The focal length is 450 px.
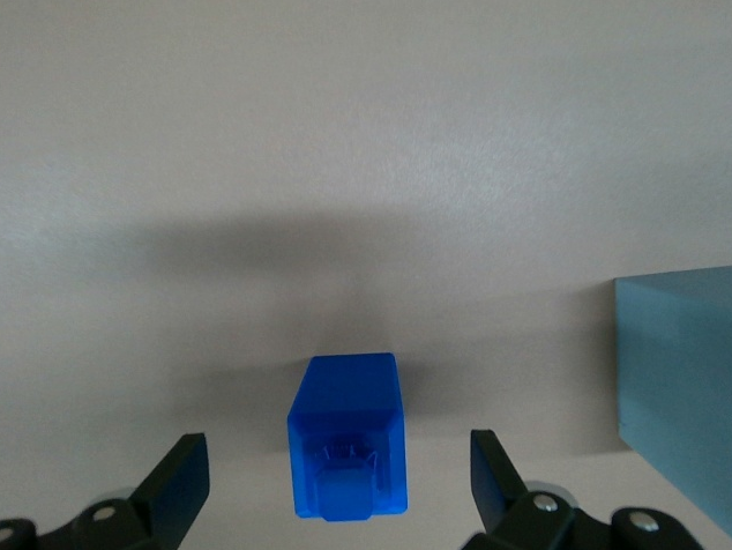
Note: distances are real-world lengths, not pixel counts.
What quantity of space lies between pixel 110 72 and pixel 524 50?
20.9 cm

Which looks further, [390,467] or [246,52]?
[246,52]

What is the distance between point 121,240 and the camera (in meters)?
0.236

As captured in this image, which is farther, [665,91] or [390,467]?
[665,91]

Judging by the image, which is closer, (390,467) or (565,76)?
(390,467)

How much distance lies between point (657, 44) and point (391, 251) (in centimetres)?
16.9

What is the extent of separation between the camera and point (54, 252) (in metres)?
0.236

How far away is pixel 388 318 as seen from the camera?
0.788 ft

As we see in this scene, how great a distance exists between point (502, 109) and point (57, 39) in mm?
226

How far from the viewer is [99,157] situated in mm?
230

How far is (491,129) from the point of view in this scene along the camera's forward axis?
227 mm

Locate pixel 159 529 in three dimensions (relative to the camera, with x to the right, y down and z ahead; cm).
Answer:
(-5.1, 6.3, 10.9)

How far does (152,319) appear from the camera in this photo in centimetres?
24.1

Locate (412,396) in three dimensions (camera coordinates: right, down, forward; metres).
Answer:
(0.026, 0.067, 0.246)

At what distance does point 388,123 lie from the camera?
0.744ft

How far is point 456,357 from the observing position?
9.55 inches

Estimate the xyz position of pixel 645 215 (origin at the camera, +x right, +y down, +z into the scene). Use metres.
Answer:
(0.148, -0.032, 0.232)

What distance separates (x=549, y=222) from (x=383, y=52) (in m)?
0.122

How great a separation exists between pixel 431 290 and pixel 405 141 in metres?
0.079

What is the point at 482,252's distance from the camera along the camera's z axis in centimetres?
23.5
